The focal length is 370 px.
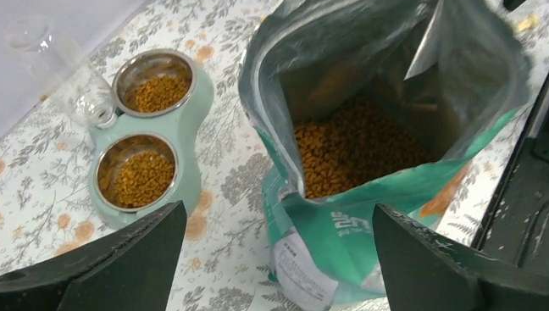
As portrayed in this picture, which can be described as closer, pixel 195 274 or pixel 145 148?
pixel 195 274

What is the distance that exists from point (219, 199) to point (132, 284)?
0.44m

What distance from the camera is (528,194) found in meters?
0.50

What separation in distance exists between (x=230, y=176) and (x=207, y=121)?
10.8 centimetres

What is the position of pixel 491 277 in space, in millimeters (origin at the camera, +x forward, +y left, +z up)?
(74, -45, -25)

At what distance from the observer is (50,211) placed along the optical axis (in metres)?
0.55

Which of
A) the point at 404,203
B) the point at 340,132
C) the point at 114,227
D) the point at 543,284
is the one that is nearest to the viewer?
the point at 543,284

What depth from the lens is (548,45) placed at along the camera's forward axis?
612 mm

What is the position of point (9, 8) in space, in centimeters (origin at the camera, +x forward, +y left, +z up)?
(55.5, 39.5, 22.0)

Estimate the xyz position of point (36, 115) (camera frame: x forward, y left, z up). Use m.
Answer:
(0.632, 0.407, 0.068)

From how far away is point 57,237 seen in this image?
528 millimetres

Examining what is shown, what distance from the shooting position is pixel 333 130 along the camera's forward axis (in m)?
0.34

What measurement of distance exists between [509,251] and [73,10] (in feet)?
2.56

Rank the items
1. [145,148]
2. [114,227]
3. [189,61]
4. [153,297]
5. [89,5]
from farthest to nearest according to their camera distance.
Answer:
[89,5], [189,61], [145,148], [114,227], [153,297]

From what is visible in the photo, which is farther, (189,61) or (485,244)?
(189,61)

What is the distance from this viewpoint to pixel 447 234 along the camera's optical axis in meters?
0.48

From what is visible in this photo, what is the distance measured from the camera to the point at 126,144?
1.766 feet

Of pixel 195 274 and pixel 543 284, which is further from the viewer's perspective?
pixel 195 274

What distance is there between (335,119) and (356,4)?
157 mm

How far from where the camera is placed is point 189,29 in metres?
0.69

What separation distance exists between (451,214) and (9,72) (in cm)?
71.3

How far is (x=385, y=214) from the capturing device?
134mm

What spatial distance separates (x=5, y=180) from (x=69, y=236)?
0.16 metres
